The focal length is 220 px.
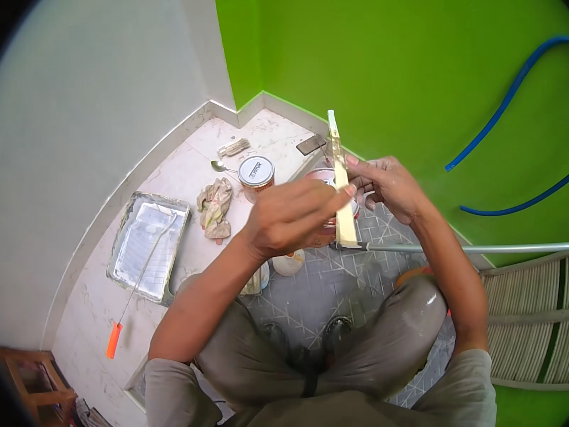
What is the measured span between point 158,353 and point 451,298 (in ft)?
1.57

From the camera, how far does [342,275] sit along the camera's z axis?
0.74 meters

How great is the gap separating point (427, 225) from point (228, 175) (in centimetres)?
68.7

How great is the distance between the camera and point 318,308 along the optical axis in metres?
0.69

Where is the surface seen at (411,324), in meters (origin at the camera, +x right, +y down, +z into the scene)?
(0.217, 0.194, 0.296)

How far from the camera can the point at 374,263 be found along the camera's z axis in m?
0.74

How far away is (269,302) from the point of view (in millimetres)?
685

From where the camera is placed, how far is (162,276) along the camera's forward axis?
0.61 meters

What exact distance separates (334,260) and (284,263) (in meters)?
0.25

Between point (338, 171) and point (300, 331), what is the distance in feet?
1.93

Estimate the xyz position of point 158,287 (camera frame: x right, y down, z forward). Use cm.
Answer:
(-40.9, 23.5, 59.1)

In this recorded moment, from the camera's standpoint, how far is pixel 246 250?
27.4 cm

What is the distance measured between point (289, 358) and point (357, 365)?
26.0 cm

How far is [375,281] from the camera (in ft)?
2.37

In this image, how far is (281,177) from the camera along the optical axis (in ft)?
2.58

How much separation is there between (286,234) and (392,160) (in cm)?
19.8

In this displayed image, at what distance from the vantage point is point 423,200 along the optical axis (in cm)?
25.4

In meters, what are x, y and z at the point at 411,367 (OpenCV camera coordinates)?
(0.244, 0.308, 0.297)
